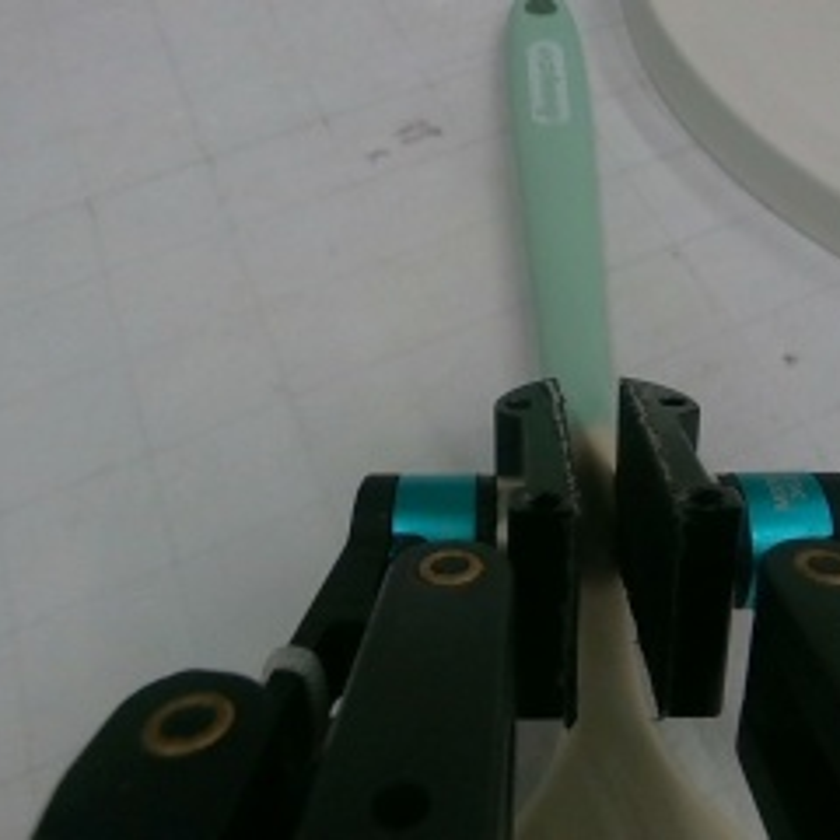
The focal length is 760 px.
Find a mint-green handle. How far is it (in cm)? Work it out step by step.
Position in the image: (558, 222)
Opposite edges: (528, 217), (597, 211)
Apparent span = √((597 − 528)² + (217 − 211)²) = 69 px
Real span ≈ 1.2 cm
Depth = focal length × real span / apparent span = 760 × 1.2 / 69 = 13.2 cm
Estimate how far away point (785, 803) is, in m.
0.066
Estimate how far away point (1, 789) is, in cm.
9.9
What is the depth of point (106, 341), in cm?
13.1
